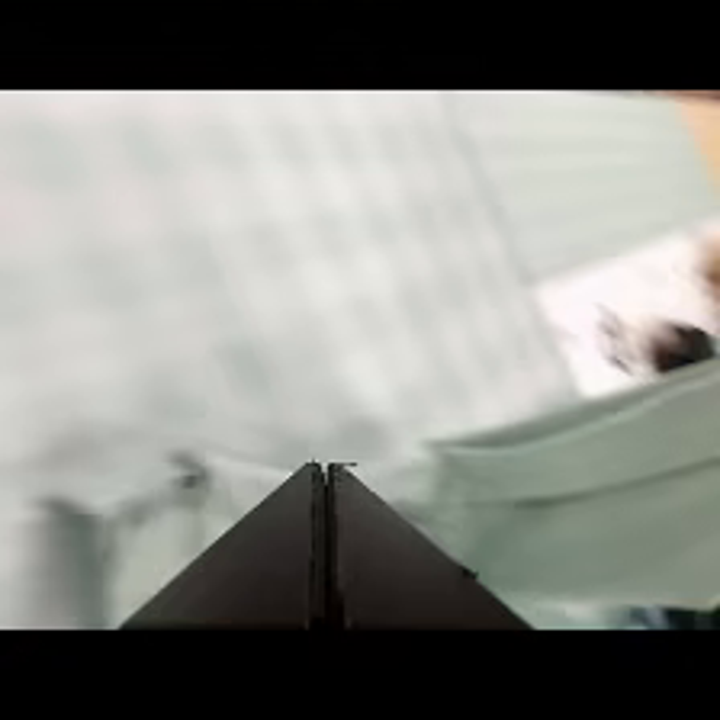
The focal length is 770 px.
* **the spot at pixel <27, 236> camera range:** 446mm
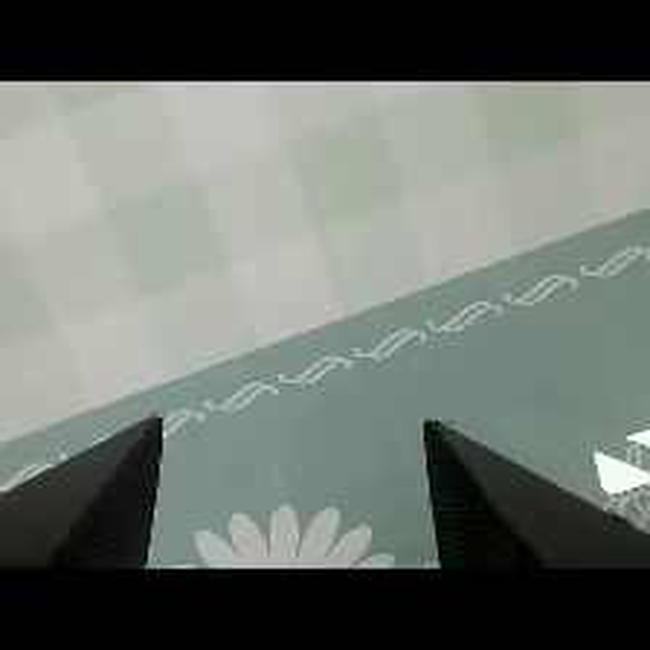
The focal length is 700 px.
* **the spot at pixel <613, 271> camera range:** 308mm
